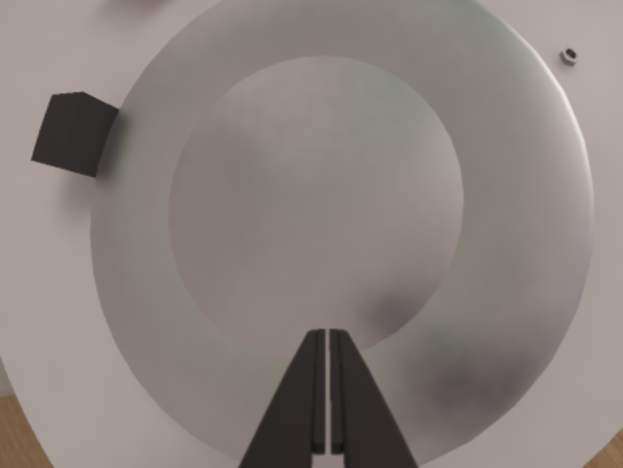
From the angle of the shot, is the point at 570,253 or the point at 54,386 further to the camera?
the point at 54,386

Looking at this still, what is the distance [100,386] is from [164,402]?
0.088 metres

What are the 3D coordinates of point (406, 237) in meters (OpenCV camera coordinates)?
(0.041, 0.001, 0.142)

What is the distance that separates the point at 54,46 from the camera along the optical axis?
0.904ft

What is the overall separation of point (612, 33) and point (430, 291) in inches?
7.38

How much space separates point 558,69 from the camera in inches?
5.01

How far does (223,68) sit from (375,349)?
0.557 ft

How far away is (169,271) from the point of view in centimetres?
17.7

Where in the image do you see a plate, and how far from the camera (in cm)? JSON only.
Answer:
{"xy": [343, 207], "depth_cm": 15.2}

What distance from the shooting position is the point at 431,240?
5.47 inches

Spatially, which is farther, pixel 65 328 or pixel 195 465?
pixel 65 328

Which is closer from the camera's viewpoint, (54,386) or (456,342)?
(456,342)

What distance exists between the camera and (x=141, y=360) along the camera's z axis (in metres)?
0.165

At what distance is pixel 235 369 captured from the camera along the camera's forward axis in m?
0.157

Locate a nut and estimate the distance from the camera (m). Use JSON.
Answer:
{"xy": [570, 53], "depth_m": 0.123}

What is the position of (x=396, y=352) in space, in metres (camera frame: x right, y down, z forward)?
(0.036, 0.051, 0.137)

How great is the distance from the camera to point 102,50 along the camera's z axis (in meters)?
0.235

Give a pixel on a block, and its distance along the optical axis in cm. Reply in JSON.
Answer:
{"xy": [75, 133], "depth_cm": 16.5}

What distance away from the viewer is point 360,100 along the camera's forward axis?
15.4 centimetres

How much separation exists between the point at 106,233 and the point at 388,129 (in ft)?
0.563
